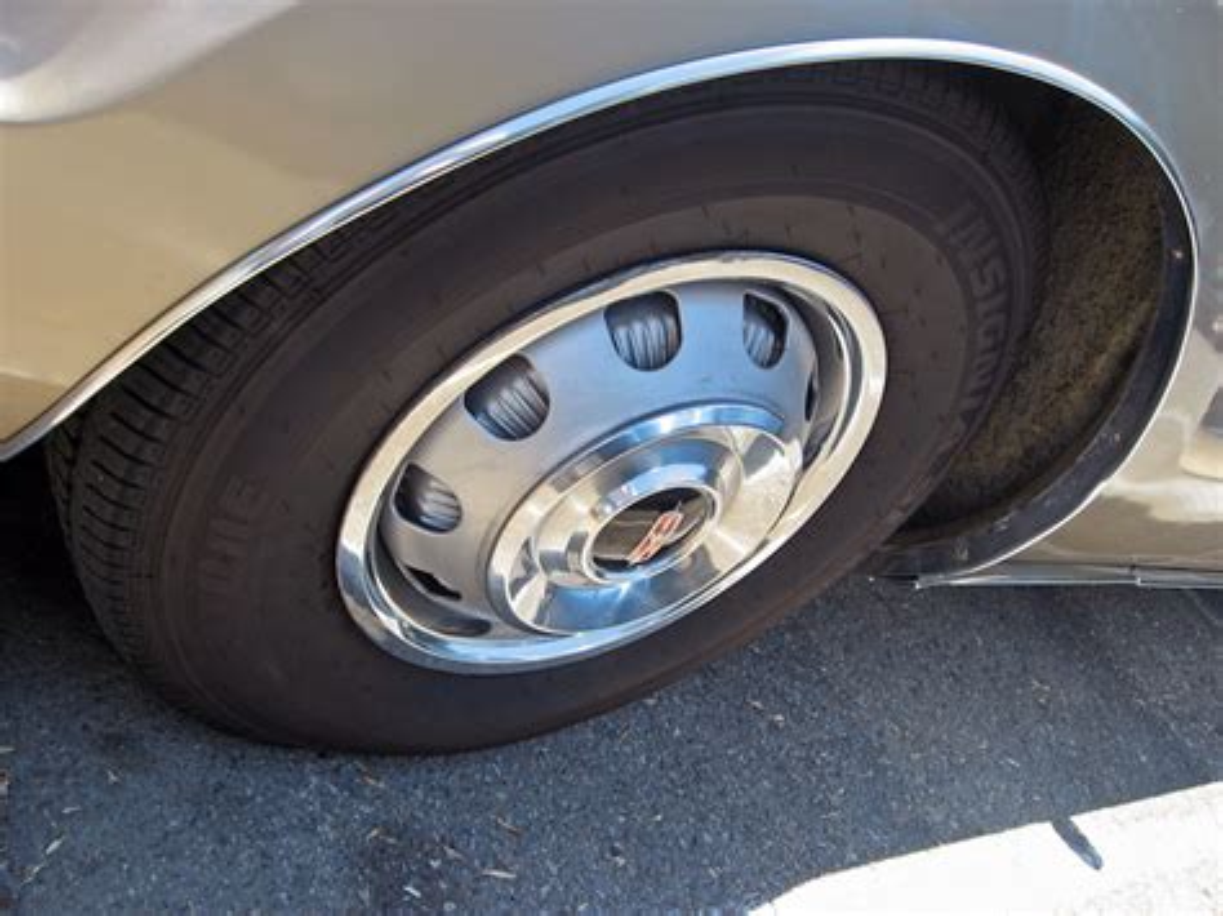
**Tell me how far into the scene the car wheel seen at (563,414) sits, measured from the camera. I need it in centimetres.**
Roughly 141.7 centimetres from the viewpoint.

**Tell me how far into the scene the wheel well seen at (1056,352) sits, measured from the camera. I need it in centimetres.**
Roughly 166.3 centimetres from the viewpoint.

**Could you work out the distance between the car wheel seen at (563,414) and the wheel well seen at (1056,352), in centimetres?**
That's roughly 45.1 centimetres.

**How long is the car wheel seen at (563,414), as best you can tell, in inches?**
About 26.5 inches.

